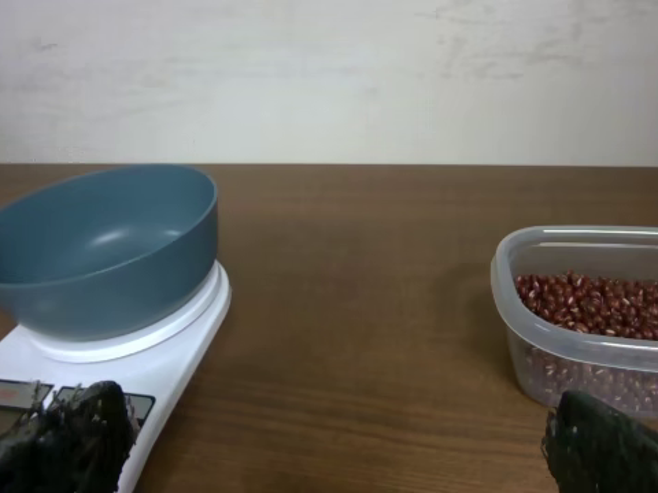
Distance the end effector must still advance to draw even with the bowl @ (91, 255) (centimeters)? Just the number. 26
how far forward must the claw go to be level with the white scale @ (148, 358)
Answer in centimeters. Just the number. 17
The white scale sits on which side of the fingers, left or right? left
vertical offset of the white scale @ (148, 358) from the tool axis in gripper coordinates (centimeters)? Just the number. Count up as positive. -12
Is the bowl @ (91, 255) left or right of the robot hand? left
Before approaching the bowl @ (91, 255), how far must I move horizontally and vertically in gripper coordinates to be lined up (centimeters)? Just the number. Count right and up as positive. (-21, -9)
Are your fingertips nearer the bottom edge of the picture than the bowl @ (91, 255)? yes
